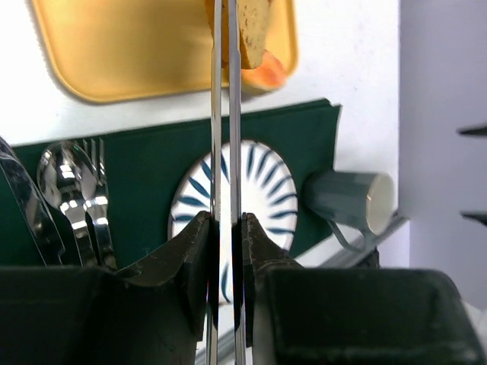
The green placemat at pixel (149, 160) needs to end up where the mug at pixel (355, 201) is; how far left/right, up/down and forward/back should it go by the camera's axes? (Unit: inches) No need to be exact.
Answer: right by 9, down by 2, forward by 4
Is the mug less than 7.5 inches wide? Reply YES or NO.
Answer: YES.
For a robot that picked up the yellow tray at pixel (116, 49), which way would it carry it to reach the bread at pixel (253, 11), left or right in the frame?
Answer: right
With the yellow tray at pixel (116, 49) as the reference, is the green placemat at pixel (149, 160) down or up on screen?
Answer: down
